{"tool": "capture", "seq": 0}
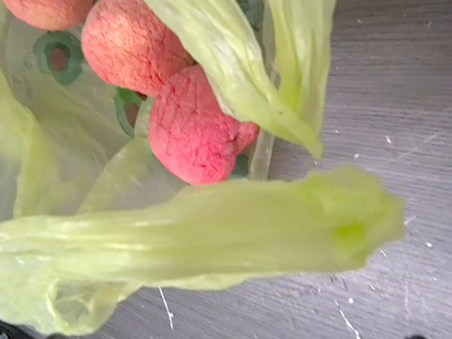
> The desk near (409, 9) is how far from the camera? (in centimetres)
about 18.3 centimetres
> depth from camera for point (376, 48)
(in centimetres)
about 19.5 centimetres
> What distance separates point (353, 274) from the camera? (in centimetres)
about 22.4 centimetres
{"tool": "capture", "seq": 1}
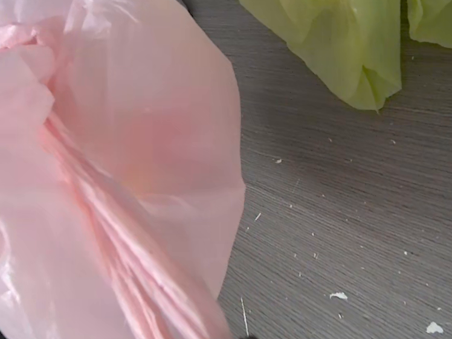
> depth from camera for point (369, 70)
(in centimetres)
about 31.4 centimetres
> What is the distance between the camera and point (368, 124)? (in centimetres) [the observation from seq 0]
about 20.4 centimetres
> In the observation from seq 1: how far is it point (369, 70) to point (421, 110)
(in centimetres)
about 5.3 centimetres
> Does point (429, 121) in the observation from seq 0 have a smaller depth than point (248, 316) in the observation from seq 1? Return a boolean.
true
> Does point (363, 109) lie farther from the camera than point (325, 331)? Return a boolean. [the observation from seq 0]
false
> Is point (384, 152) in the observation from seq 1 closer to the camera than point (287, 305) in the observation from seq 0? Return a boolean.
false
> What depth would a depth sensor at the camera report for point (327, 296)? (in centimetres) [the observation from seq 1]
about 35.1 centimetres
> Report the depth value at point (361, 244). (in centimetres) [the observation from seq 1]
about 33.6 centimetres
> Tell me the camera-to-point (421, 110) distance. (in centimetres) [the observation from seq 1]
about 32.0 centimetres
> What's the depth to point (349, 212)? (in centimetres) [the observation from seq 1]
about 35.0 centimetres
